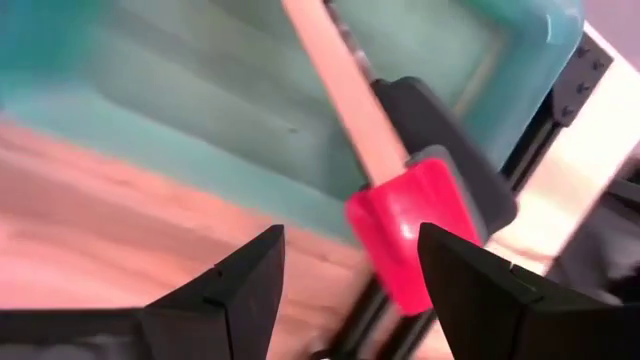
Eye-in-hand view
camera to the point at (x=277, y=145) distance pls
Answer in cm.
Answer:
Approx. 23.4 centimetres
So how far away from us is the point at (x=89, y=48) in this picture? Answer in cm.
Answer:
Approx. 18.8 centimetres
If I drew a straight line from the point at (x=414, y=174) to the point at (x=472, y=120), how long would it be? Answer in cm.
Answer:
Approx. 10.3 centimetres
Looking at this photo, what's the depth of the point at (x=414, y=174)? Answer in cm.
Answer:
Approx. 17.6 centimetres
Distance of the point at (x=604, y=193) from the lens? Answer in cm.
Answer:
Approx. 33.0 centimetres
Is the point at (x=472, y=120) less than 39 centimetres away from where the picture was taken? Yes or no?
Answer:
Yes
